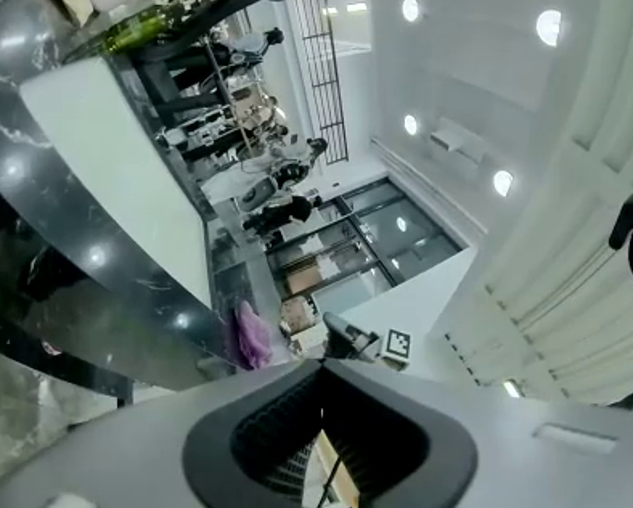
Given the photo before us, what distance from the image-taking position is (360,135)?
6.82 meters

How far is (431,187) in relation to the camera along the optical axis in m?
5.59

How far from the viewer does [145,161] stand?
373mm

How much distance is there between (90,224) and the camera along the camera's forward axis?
18.2cm

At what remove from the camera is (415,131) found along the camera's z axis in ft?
18.60

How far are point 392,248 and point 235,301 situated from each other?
218.74 inches

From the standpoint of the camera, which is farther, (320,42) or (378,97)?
(378,97)

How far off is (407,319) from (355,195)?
3.90m

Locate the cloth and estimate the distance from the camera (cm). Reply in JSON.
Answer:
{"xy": [253, 335], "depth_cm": 49.2}

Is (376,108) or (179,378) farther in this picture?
(376,108)

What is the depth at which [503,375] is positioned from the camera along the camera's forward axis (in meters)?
2.65

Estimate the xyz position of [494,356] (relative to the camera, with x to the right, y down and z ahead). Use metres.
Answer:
(2.390, 1.405, 2.752)

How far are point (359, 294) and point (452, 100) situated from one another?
4.75 metres

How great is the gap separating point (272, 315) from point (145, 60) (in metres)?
3.70

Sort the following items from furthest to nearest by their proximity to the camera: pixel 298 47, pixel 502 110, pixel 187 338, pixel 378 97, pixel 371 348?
pixel 378 97 → pixel 298 47 → pixel 502 110 → pixel 371 348 → pixel 187 338

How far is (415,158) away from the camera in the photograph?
6.29m

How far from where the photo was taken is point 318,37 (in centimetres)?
440.0

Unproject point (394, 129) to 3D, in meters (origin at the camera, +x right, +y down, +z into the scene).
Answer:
(2.273, -3.614, 6.397)
